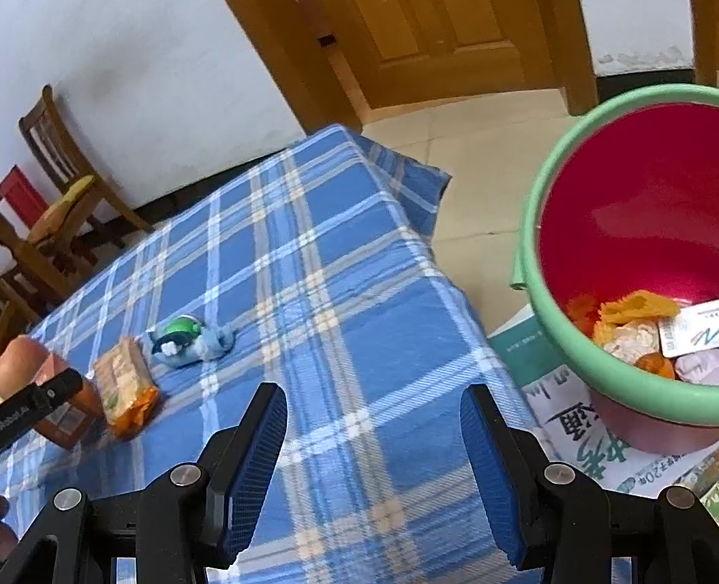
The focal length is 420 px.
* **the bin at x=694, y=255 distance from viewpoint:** 32.5 cm.
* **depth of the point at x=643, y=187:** 29.3 cm.
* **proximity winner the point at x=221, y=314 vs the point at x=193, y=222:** The point at x=221, y=314.
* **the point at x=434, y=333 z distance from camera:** 20.2 cm.
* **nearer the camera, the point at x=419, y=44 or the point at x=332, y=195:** The point at x=332, y=195.
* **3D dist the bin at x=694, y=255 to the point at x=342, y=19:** 149.2 cm.
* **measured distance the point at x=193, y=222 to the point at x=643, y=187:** 42.8 cm.
